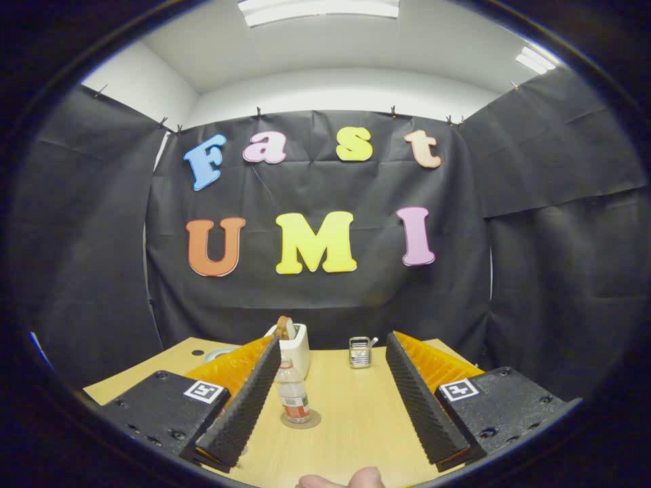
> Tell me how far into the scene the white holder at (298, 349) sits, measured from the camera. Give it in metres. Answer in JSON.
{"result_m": 0.541}
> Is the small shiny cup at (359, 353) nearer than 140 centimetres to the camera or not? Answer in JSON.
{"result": true}
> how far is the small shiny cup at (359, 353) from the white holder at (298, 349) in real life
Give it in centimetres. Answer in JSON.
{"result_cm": 22.1}
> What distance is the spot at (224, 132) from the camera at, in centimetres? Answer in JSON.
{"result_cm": 115.3}
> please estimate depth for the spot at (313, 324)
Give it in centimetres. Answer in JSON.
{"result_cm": 88.0}
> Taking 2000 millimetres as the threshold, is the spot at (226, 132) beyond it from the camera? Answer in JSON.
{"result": false}
